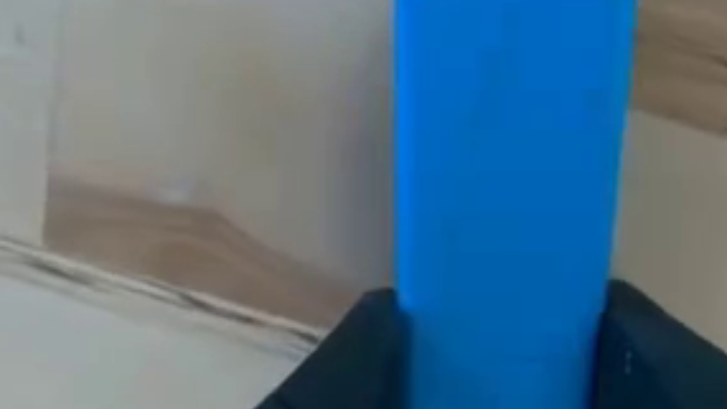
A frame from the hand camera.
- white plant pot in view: No
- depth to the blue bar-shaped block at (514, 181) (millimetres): 83
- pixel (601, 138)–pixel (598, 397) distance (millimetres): 26
